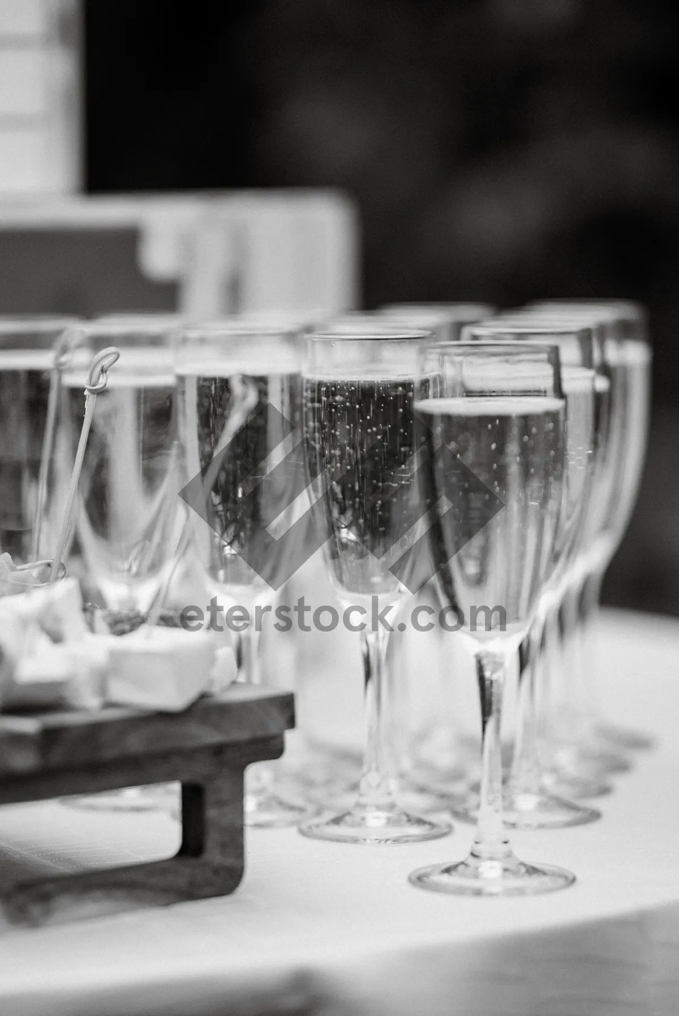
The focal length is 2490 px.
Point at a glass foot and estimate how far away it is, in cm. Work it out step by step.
Position in the image: (490, 878)
Edges: (409, 878), (574, 878)
Size in the image = 574 − 409 = 165 px
True size ≈ 6.5 cm
Distance from the camera = focal length × true size / size in the image = 2490 × 6.5 / 165 = 98.1 cm
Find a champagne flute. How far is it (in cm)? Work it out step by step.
Position in the image: (499, 557)
Edges: (491, 345), (491, 894)
Size in the image = 894 − 345 = 549 px
True size ≈ 21.3 cm
Distance from the camera = focal length × true size / size in the image = 2490 × 21.3 / 549 = 96.6 cm
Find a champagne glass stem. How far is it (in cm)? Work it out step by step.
Position in the image: (490, 758)
Edges: (490, 860), (492, 650)
Size in the image = √((492 − 490)² + (860 − 650)²) = 210 px
True size ≈ 8.3 cm
Distance from the camera = focal length × true size / size in the image = 2490 × 8.3 / 210 = 98.4 cm
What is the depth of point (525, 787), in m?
1.148
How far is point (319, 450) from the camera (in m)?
1.012
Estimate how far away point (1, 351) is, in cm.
111.4
